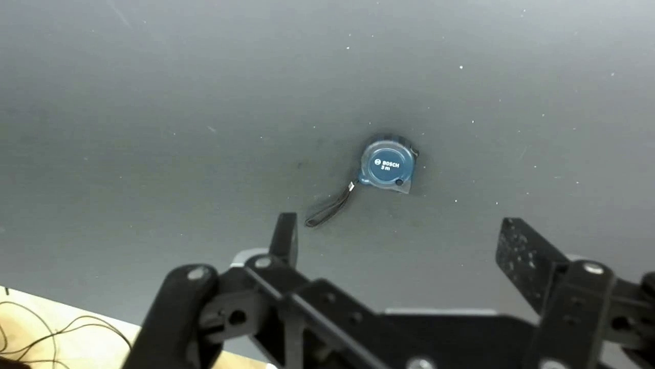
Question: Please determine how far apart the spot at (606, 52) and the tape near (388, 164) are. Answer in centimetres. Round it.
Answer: 24cm.

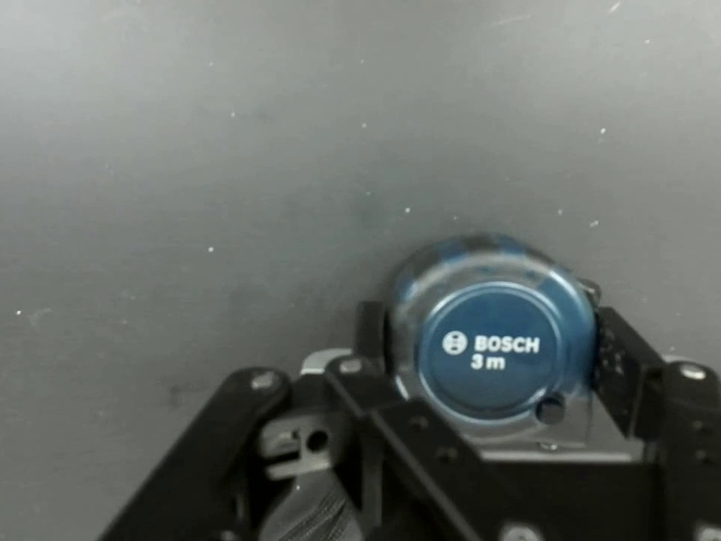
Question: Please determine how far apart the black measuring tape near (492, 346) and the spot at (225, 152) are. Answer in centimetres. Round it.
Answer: 10cm.

